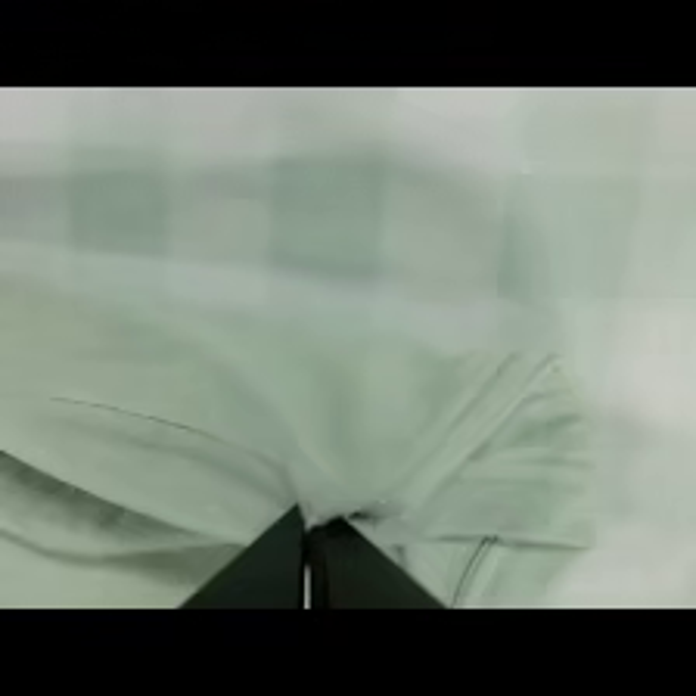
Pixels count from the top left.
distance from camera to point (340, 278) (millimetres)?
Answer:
Roughly 266 millimeters.
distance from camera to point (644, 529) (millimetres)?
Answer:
Roughly 267 millimeters.
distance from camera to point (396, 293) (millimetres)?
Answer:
Roughly 265 millimeters.
